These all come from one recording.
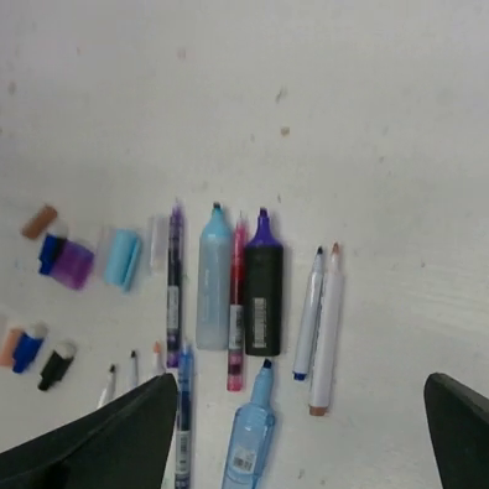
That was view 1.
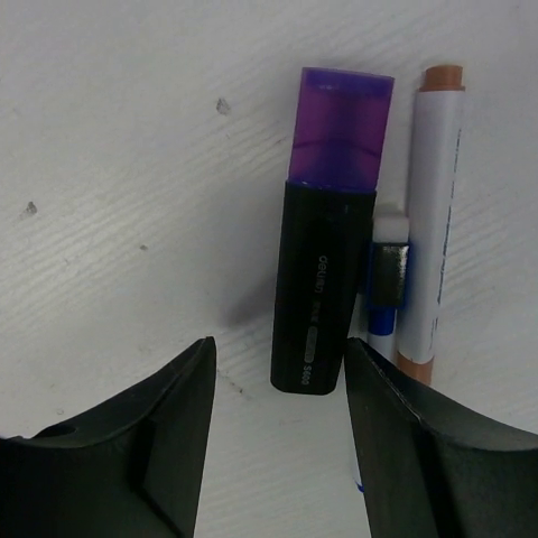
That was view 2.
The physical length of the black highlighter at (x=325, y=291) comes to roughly 10 cm.
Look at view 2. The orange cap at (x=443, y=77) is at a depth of 12 cm.
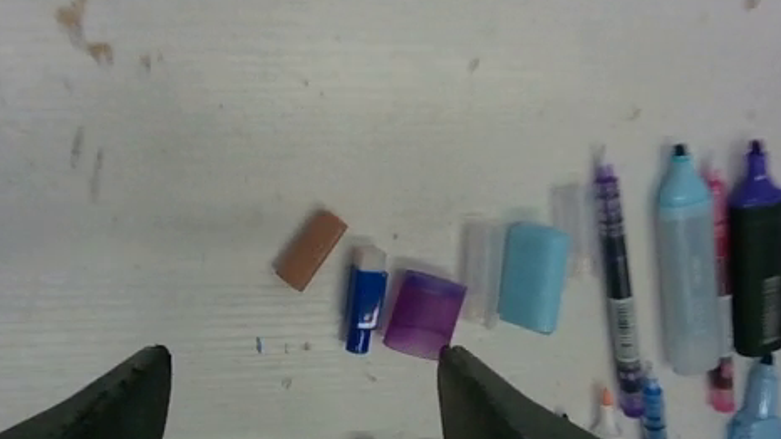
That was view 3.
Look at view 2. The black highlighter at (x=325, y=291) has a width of 3 cm.
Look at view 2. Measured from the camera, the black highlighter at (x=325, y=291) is 14 cm away.
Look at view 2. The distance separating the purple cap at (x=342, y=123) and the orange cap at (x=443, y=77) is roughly 3 cm.
